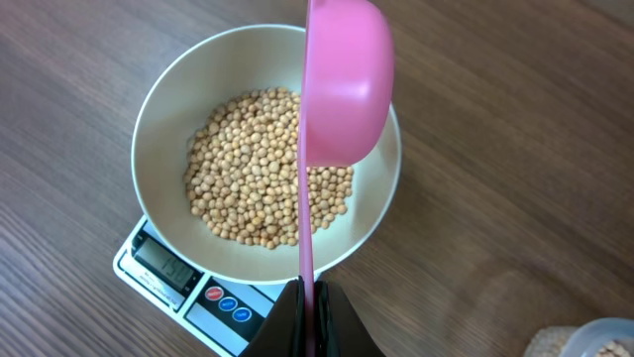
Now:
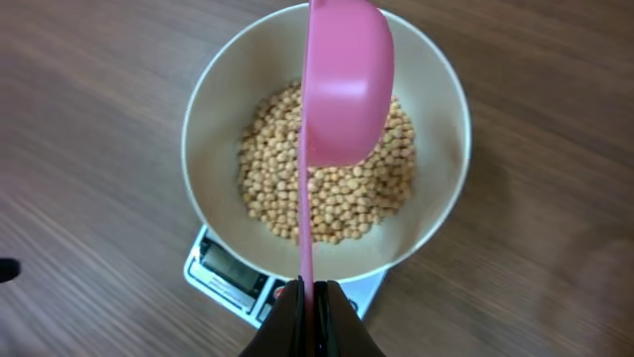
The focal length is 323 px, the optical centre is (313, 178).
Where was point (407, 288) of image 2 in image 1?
hidden
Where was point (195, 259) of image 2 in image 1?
[127, 252]
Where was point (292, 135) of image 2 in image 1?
[246, 142]
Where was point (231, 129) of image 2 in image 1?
[185, 127]
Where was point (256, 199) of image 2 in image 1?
[201, 198]
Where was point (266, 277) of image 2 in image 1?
[201, 275]
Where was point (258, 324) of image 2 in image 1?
[184, 323]
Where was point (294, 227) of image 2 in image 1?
[234, 228]
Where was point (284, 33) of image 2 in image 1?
[251, 47]
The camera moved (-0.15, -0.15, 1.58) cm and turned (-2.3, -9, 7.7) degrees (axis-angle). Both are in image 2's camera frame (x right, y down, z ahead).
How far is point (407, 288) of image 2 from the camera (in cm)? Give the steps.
Same point in image 1: hidden, so can't triangulate
Depth ~ 25.8 cm
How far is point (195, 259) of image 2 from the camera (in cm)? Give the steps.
Same point in image 1: (127, 252)
Lens distortion: small
Corrected for the turn = (127, 252) rotated by (2.3, 9, -7.7) degrees = (200, 253)
Shift in y = 253 - 259 = -6 px, too small to triangulate
Depth ~ 27.6 cm
